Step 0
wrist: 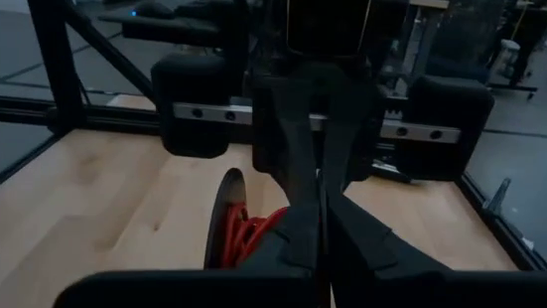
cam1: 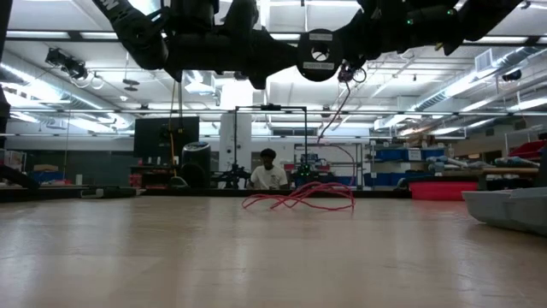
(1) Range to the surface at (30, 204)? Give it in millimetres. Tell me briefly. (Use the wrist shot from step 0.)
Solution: 446 mm or so.
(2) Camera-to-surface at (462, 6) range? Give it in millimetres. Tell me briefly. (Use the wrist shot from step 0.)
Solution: Maybe 2734 mm.
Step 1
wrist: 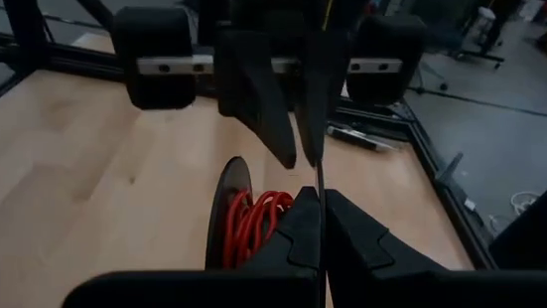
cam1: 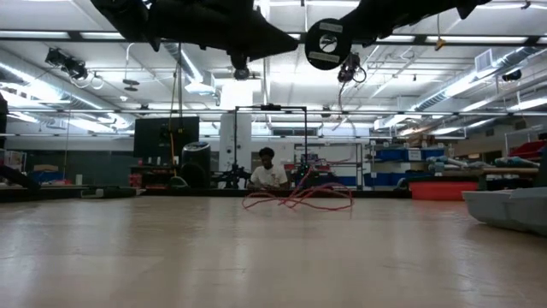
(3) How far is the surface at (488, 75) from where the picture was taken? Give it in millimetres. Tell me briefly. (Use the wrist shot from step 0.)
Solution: 2624 mm from the camera.
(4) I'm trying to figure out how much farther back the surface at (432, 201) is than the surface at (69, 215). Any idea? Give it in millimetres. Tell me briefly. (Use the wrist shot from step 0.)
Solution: About 89 mm.
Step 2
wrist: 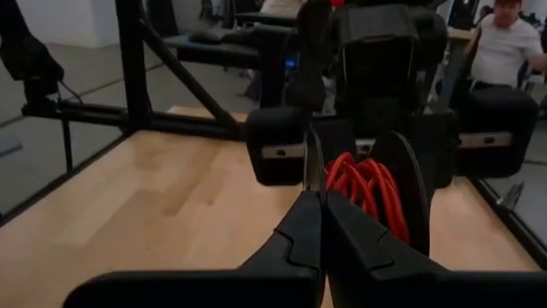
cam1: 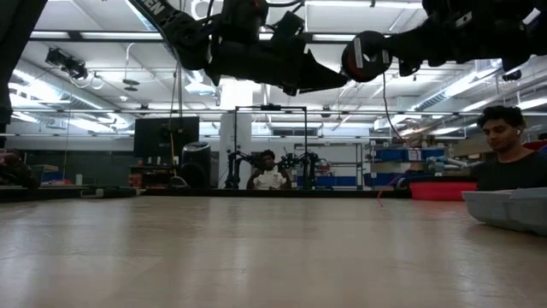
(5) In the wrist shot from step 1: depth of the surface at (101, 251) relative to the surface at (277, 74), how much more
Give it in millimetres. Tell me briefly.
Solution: Looks like 158 mm.
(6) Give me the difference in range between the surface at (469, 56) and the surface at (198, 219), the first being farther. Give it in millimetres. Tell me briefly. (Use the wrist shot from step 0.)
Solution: It's 2256 mm deeper.
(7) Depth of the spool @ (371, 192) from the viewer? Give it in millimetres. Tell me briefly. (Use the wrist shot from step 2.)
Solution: The depth is 120 mm.
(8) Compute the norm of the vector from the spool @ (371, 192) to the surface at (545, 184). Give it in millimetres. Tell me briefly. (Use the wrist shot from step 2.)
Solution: It comes to 3219 mm.
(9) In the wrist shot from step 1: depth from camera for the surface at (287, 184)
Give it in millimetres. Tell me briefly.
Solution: Roughly 492 mm.
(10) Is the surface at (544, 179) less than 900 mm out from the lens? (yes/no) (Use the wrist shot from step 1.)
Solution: no
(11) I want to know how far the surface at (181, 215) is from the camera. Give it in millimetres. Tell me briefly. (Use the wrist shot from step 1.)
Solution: Approximately 414 mm.
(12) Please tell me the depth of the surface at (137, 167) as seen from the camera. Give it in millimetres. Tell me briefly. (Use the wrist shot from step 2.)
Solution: 596 mm.
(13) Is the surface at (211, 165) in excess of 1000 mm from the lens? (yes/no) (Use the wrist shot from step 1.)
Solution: no
